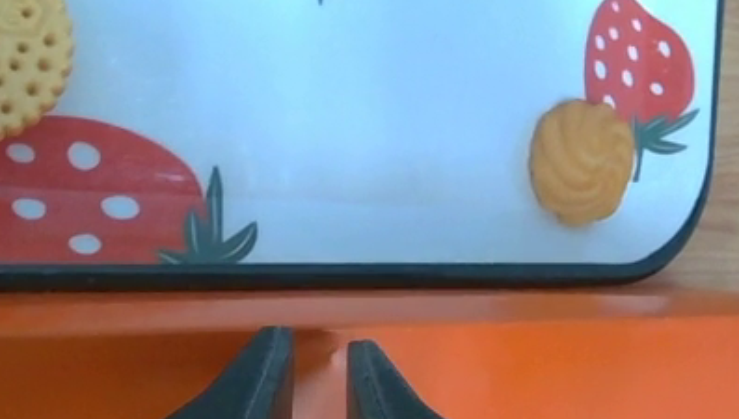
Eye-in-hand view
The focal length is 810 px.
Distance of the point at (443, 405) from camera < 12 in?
yes
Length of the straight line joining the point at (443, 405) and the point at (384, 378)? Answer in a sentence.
They're about 2.4 in apart.
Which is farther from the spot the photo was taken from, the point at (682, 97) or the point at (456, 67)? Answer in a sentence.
The point at (682, 97) is the more distant one.
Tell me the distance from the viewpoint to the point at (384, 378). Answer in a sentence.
That's 4.5 in.
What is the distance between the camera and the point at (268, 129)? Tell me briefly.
Somewhere near 8.6 in.
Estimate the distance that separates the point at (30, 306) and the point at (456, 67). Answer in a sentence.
I'd say 6.0 in.
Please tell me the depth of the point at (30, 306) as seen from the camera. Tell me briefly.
5.8 in, roughly.
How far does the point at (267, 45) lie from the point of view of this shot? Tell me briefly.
About 8.6 in from the camera.
